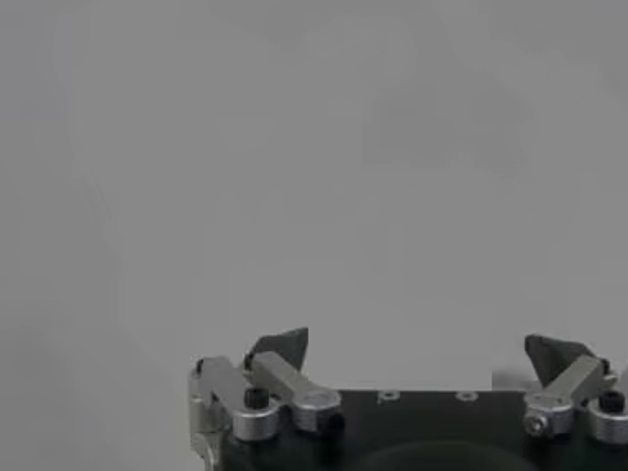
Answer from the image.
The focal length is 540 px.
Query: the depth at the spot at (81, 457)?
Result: Approximately 48.1cm.
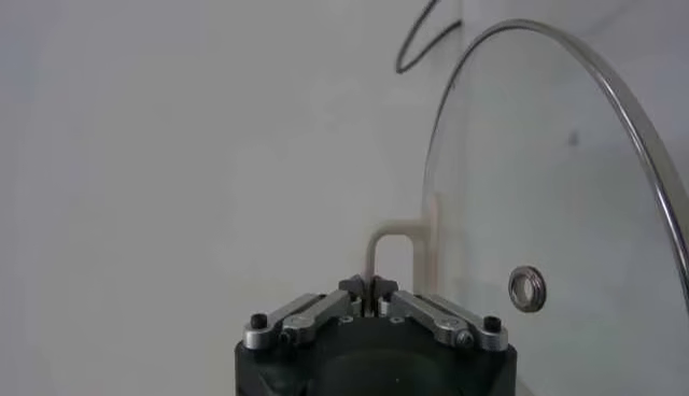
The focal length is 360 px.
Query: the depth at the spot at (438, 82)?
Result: Approximately 55.9cm.
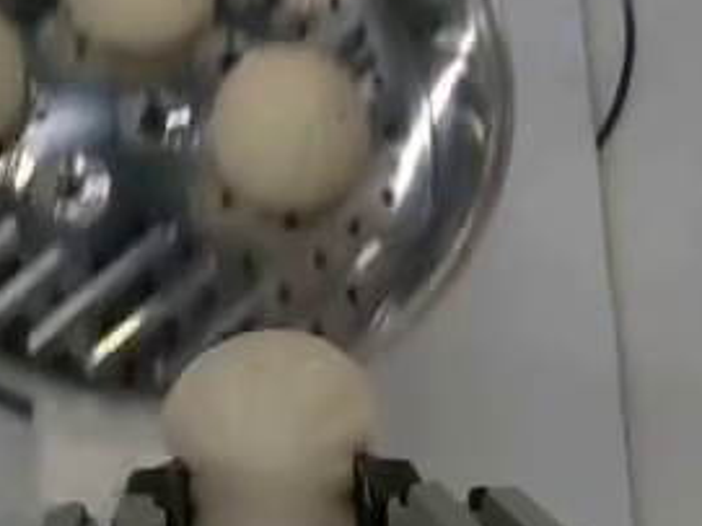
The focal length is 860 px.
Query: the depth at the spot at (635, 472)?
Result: Approximately 60.7cm.
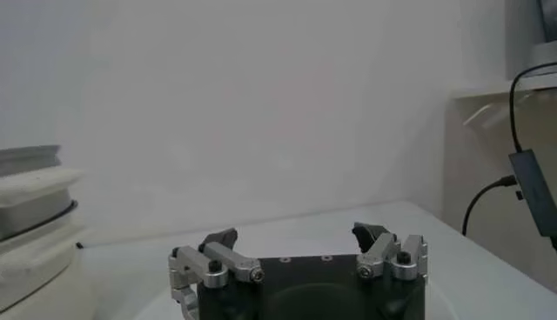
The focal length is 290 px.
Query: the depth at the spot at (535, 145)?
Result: Approximately 46.3cm.
